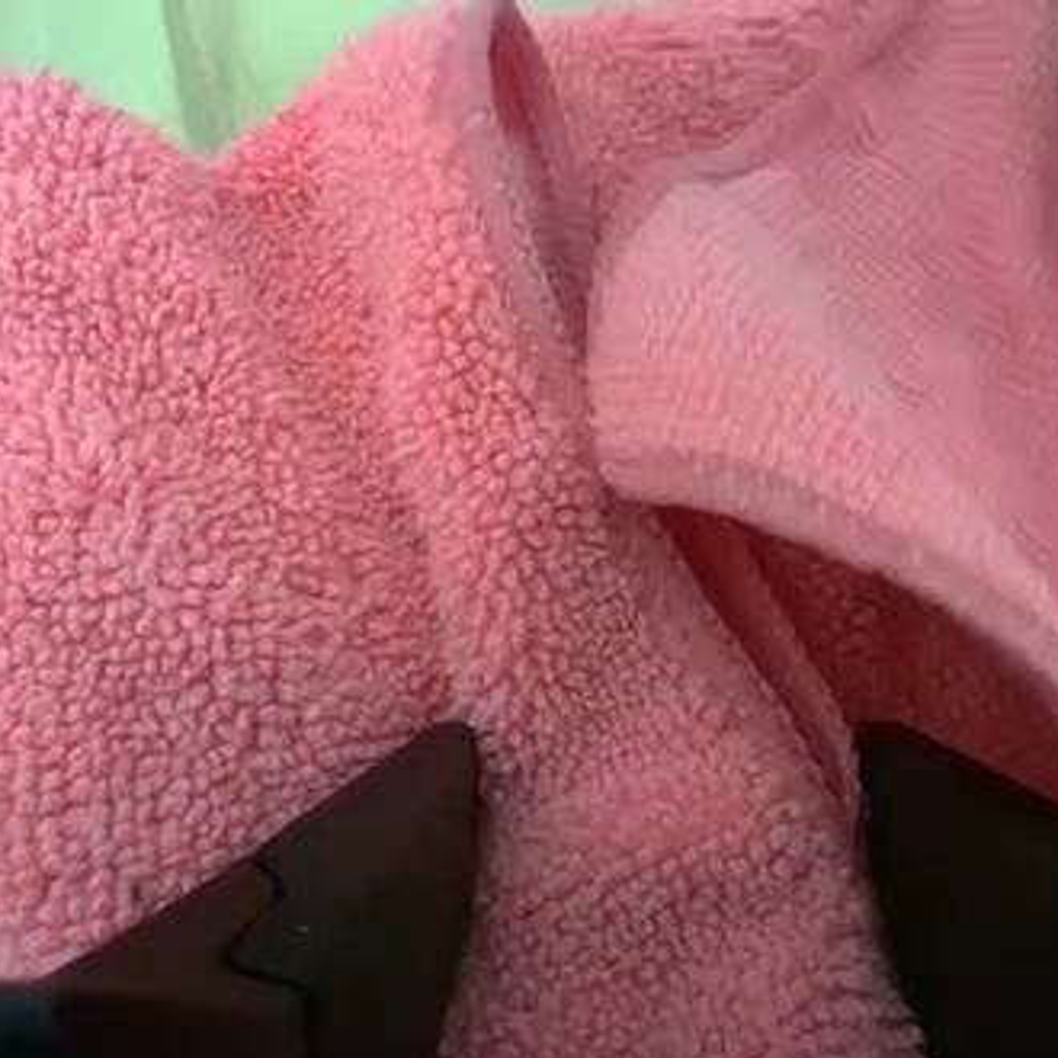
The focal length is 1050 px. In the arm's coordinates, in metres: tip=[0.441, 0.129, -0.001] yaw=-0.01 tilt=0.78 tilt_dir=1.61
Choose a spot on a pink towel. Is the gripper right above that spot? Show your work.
Pink towel: at (655, 771)
Going straight down, the gripper lands at: (681, 760)
Error right in the image ~ -0.003 m
Error up in the image ~ -0.004 m
Image right, in the arm's axes = (cos(yaw), sin(yaw)) = (cos(-0.01), sin(-0.01)) = (1.000, -0.010)
Image up, in the arm's axes = (-sin(yaw), cos(yaw)) = (0.010, 1.000)
Move = error right * image right + error up * image up = -0.003 * (1.000, -0.010) + (-0.004) * (0.010, 1.000) = (-0.003, -0.004) m
New position = tip + move = (0.441, 0.129) + (-0.003, -0.004) = (0.438, 0.125) m
Distance to move = sqrt((-0.003)**2 + (-0.004)**2) = 0.005 m
Lined up (within 0.02 m)? 0.005 < 0.02, so yes
